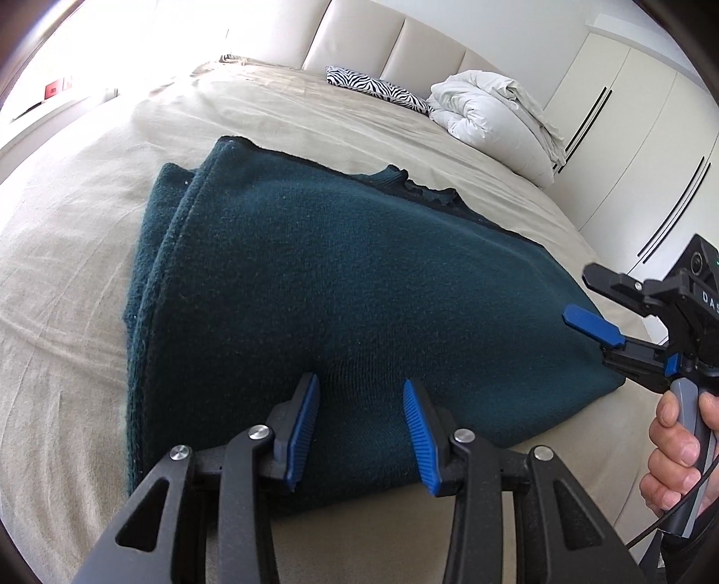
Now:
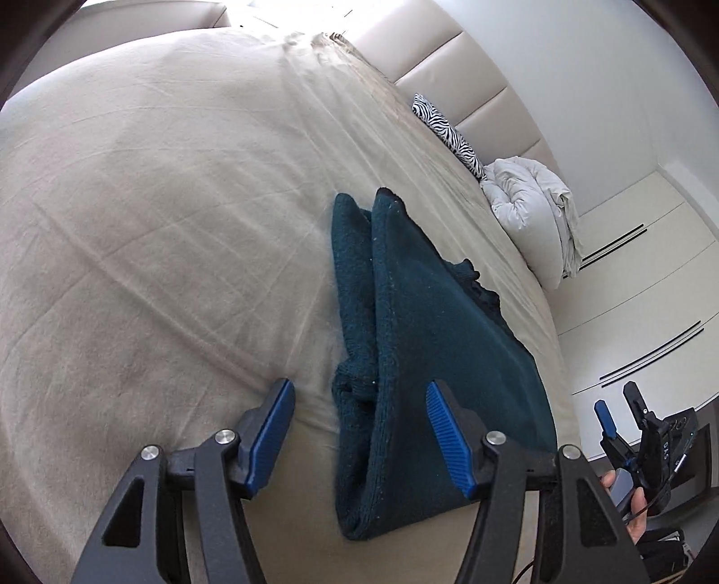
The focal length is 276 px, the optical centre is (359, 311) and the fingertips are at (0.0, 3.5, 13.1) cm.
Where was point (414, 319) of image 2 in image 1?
[237, 235]
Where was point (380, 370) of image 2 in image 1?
[141, 301]
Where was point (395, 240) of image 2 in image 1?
[226, 174]
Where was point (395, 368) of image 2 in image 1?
[157, 292]
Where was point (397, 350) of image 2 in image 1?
[169, 273]
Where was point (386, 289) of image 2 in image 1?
[181, 218]
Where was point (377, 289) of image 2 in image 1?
[171, 223]
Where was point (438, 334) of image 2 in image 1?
[294, 243]
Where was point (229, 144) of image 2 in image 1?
[73, 190]
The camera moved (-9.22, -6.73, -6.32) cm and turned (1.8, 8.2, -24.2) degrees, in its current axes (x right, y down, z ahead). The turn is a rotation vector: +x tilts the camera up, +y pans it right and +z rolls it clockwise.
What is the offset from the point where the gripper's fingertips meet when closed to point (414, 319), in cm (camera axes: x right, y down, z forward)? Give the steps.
Match in image 1: (237, 235)
Lens distortion: large, but it has little effect on this depth
Corrected for the turn = (237, 235) rotated by (-1.8, -8.2, 24.2) degrees = (233, 185)
Shift in x = 233 - 414 = -181 px
Pixels from centre = 233 - 359 = -126 px
Depth = (focal length * move right - pixels from centre * move ahead) / shift = (276 * (-9.22) - (-126) * (-6.32)) / (-181) = (-2544.72 - 796.32) / (-181) = -3341.04 / (-181) = 18.5 cm
Right of the camera = (x - centre x) * depth / focal length = (414 - 359) * 18.5 / 276 = 3.7 cm
Down from the camera = (y - centre y) * depth / focal length = (319 - 311) * 18.5 / 276 = 0.5 cm
From the fingertips = (right, down, depth) - fingertips = (3.7, 0.5, 18.5) - (0.0, 3.5, 13.1) = (3.7, -3.0, 5.4) cm
If I closed now, would that point be between the fingertips? no
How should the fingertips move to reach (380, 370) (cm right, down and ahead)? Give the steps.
Match in image 1: (141, 301)
Lens distortion: too large to triangulate
Depth by eye ~ 13.4 cm
Right of the camera ~ 1.1 cm
Down from the camera ~ 3.0 cm
From the fingertips = (right, down, depth) - fingertips = (1.1, 3.0, 13.4) - (0.0, 3.5, 13.1) = (1.1, -0.5, 0.3) cm
If I closed now, would that point be between the fingertips? yes
